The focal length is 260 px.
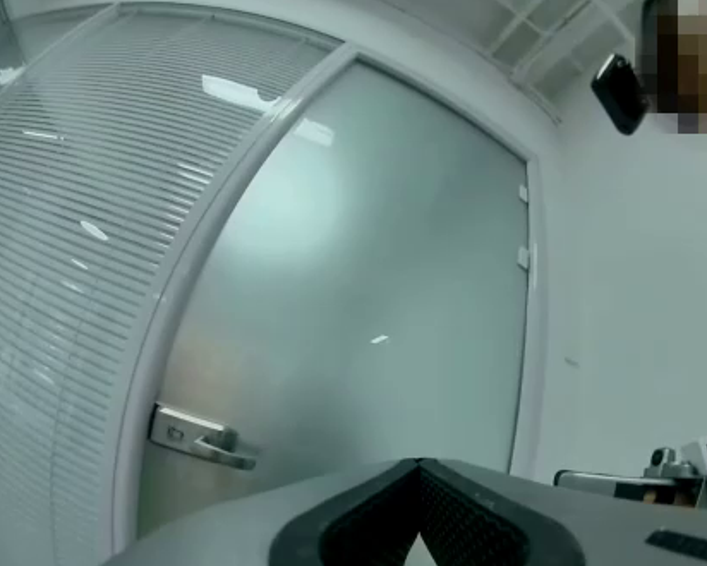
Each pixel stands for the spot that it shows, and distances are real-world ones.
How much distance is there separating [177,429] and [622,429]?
1117 mm

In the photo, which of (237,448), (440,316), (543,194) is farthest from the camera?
(543,194)

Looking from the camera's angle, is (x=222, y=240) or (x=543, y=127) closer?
(x=222, y=240)

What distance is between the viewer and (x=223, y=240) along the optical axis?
56.1cm

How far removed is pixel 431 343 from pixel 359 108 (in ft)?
2.55

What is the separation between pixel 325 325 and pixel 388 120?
710 millimetres

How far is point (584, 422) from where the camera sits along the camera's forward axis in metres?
0.53

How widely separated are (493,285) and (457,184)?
364 mm

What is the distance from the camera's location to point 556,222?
867 millimetres

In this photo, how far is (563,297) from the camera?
72.4cm

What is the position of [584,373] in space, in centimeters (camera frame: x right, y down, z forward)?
(77.0, 27.6, 61.7)

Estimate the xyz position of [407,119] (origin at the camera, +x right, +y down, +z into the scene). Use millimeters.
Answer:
(165, -585, 861)

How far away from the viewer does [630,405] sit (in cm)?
42.2

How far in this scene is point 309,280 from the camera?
1.914 ft

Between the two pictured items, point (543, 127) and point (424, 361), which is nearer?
point (424, 361)

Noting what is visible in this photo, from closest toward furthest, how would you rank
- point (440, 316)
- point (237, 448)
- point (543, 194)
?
point (237, 448) → point (440, 316) → point (543, 194)

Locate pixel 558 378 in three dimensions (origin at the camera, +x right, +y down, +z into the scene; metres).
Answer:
(0.625, 0.274, 0.598)

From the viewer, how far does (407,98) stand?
0.91 metres

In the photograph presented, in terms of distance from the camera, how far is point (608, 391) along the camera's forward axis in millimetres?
508

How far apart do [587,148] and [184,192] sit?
1.69m

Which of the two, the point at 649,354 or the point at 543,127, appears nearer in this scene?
the point at 649,354

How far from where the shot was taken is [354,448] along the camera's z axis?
1.565ft

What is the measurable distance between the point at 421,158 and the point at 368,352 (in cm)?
63.9
